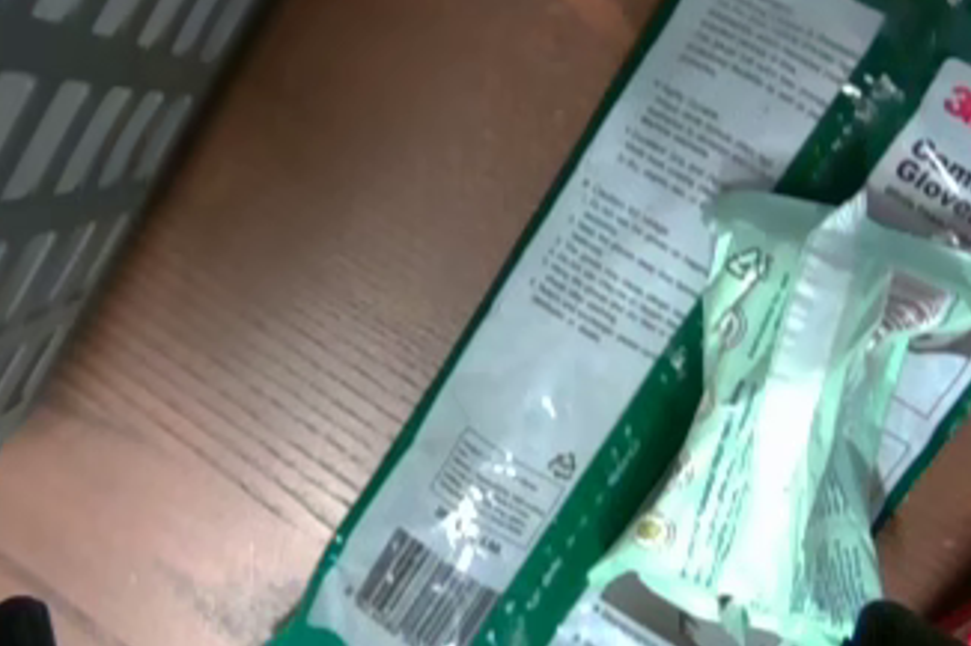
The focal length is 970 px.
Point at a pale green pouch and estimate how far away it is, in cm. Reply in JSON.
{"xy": [746, 546], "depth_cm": 24.4}
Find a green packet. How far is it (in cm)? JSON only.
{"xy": [918, 49], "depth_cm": 26.0}
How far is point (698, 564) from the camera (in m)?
0.25
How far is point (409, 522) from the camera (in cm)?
29.5
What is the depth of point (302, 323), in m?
0.31
